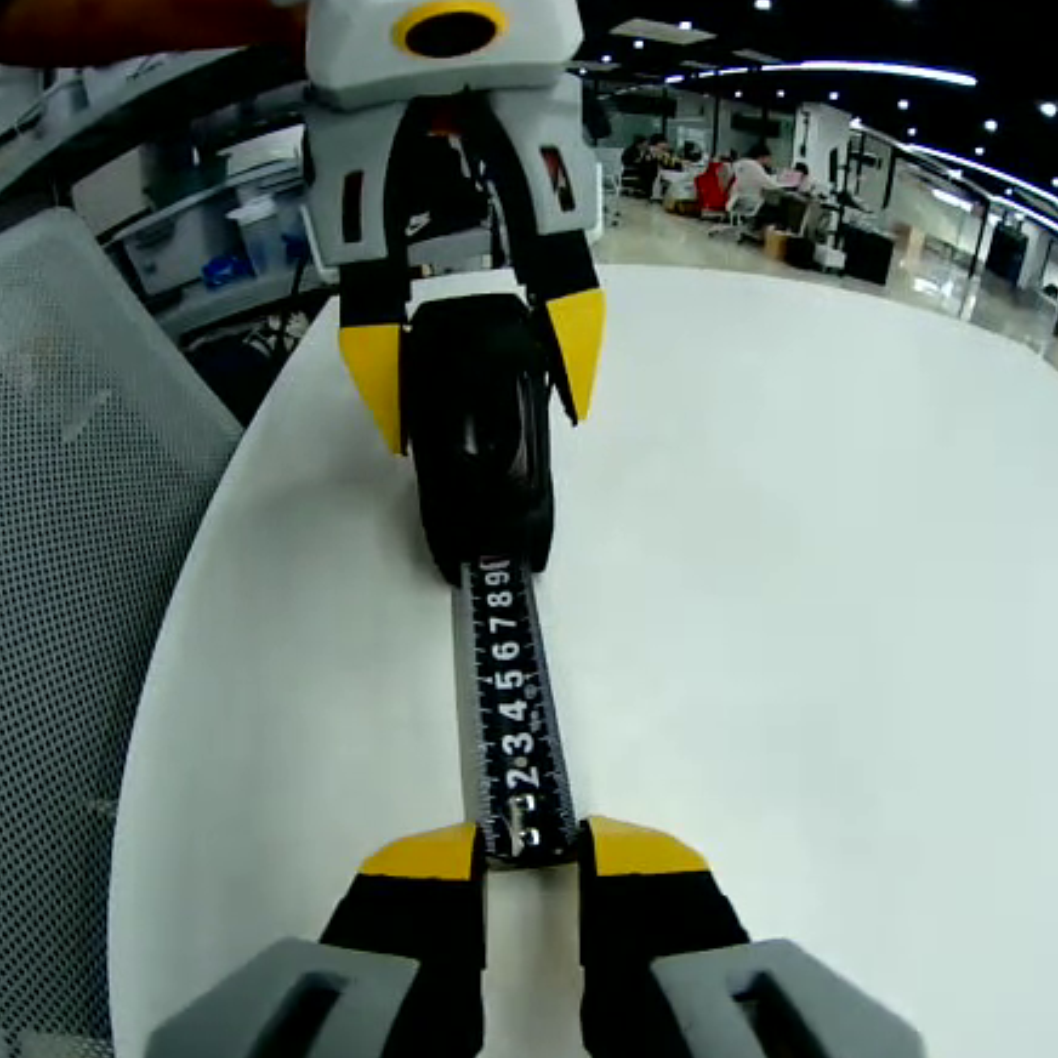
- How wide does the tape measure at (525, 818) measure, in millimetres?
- 24 millimetres
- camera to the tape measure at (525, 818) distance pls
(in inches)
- 4.6 inches
